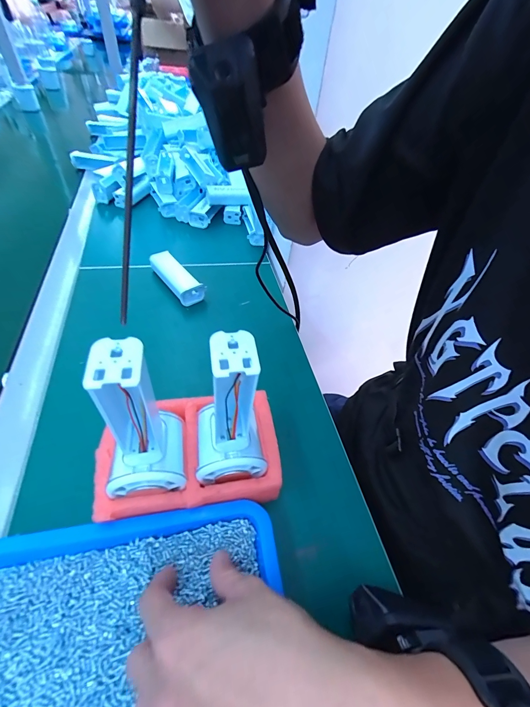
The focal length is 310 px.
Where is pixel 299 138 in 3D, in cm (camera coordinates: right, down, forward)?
(3.0, -19.0, 27.2)

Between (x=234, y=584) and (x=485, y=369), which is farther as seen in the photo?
(x=485, y=369)

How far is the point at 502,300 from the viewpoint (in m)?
0.201

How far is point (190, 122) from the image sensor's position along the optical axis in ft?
2.412

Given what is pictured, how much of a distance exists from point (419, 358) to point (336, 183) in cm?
17.7

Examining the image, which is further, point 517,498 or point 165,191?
point 165,191

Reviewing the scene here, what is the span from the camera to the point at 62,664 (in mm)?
194

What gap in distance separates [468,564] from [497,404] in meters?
0.162

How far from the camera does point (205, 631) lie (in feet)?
0.495

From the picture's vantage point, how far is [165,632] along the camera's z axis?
15.5 centimetres

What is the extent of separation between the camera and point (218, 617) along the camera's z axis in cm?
15.8

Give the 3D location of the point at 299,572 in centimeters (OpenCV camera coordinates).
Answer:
(2.7, 17.1, 24.1)

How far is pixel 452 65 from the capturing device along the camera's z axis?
192mm

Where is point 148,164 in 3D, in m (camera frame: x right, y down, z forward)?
(-0.239, -0.385, 0.628)

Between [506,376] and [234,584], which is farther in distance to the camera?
[506,376]

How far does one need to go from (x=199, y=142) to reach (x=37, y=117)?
2.726 feet

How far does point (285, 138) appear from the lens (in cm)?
26.5

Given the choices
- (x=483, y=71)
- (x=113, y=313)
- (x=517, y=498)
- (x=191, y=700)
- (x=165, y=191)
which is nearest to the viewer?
(x=191, y=700)

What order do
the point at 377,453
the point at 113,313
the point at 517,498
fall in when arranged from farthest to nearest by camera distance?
1. the point at 113,313
2. the point at 377,453
3. the point at 517,498

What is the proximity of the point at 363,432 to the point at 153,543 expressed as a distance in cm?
26.7

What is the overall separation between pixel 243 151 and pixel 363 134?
0.110m

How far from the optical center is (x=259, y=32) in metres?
0.159

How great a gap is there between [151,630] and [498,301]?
283 millimetres
